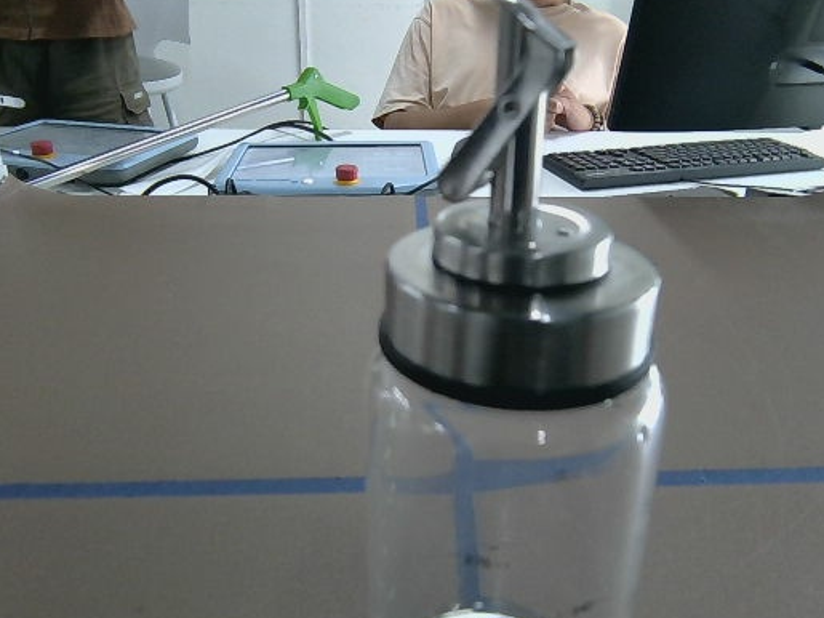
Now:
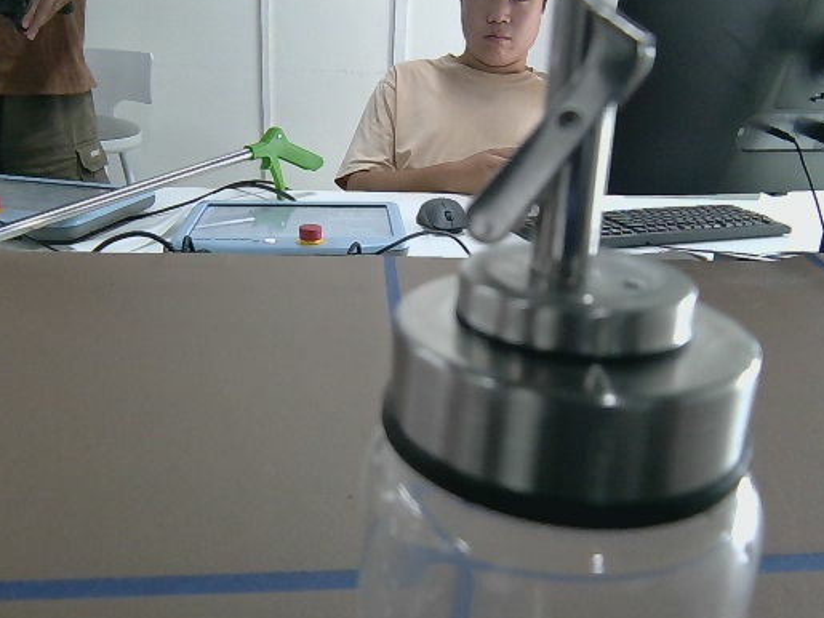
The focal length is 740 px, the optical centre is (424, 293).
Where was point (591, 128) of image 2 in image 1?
[528, 114]
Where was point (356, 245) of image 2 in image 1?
[389, 185]
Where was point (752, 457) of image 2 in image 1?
[752, 383]
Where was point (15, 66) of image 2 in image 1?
[57, 10]
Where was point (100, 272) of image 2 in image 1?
[149, 215]
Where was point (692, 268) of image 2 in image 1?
[716, 204]
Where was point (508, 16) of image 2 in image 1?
out of view
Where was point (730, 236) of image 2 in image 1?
[766, 170]
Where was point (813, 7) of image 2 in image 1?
out of view
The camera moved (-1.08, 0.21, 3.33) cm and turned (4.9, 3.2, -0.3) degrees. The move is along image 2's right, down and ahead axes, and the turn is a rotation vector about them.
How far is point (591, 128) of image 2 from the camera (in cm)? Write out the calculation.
Match in image 1: (528, 114)
Lens distortion: small
Corrected for the turn = (528, 114) rotated by (-4.9, -3.2, 0.3) degrees = (485, 181)
Parallax in x = 485 - 591 = -106 px
Pixels from centre = 485 - 424 = 61 px
Depth = (focal length × move right - pixels from centre × move ahead) / parallax = (740 × (-1.08) - 61 × 3.33) / (-106) = (-799.2 - 203.13) / (-106) = -1002.33 / (-106) = 9.5 cm
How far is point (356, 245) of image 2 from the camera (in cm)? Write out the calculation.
Match in image 1: (389, 185)
Lens distortion: small
Corrected for the turn = (389, 185) rotated by (-4.9, -3.2, 0.3) degrees = (348, 248)
Parallax in x = 348 - 356 = -8 px, too small to triangulate
Estimated depth ≈ 87.4 cm
